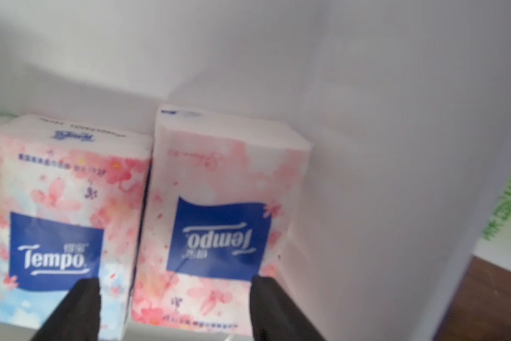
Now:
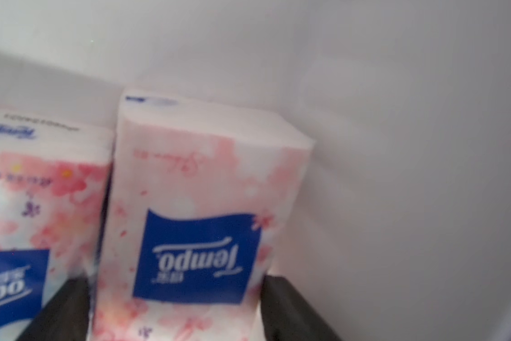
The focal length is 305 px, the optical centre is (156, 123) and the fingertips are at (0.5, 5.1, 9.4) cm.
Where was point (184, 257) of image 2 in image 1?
[208, 237]
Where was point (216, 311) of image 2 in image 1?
[234, 286]
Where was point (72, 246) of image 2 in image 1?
[121, 230]
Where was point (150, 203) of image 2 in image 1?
[180, 192]
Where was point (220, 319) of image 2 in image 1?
[238, 295]
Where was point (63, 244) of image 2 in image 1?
[114, 227]
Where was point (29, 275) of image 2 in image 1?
[88, 252]
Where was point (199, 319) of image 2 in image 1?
[221, 293]
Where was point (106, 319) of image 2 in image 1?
[145, 289]
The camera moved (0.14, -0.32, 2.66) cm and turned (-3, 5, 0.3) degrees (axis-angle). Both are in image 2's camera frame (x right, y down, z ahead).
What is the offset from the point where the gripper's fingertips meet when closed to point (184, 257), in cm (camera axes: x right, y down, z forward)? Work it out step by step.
In image 1: (208, 237)
Lens distortion: small
With the camera's turn undone = (208, 237) rotated by (3, -5, -0.3) degrees = (181, 218)
Disparity in y = 218 - 257 = -39 px
Pixels from centre = 218 - 123 = 95 px
Depth = (focal length × move down - pixels from centre × move ahead) / disparity = (305 × (-0.32) - 95 × 2.66) / (-39) = (-97.6 - 252.7) / (-39) = -350.3 / (-39) = 9.0 cm
Right of the camera ≈ 0.8 cm
Down from the camera ≈ 3.7 cm
From the fingertips = (right, down, depth) - fingertips = (0.8, 3.7, 9.0) - (0.5, 5.1, 9.4) = (0.3, -1.4, -0.4) cm
Would the fingertips close on that exact spot? maybe
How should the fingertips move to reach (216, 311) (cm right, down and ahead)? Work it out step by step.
In image 1: (234, 286)
Lens distortion: small
With the camera's turn undone = (234, 286) rotated by (3, -5, -0.3) degrees = (205, 263)
Disparity in y = 263 - 311 = -48 px
Pixels from centre = 263 - 123 = 140 px
Depth = (focal length × move down - pixels from centre × move ahead) / disparity = (305 × (-0.32) - 140 × 2.66) / (-48) = (-97.6 - 372.4) / (-48) = -470 / (-48) = 9.8 cm
Right of the camera ≈ 1.9 cm
Down from the camera ≈ 5.6 cm
From the fingertips = (right, down, depth) - fingertips = (1.9, 5.6, 9.8) - (0.5, 5.1, 9.4) = (1.4, 0.5, 0.4) cm
Would the fingertips close on that exact spot? yes
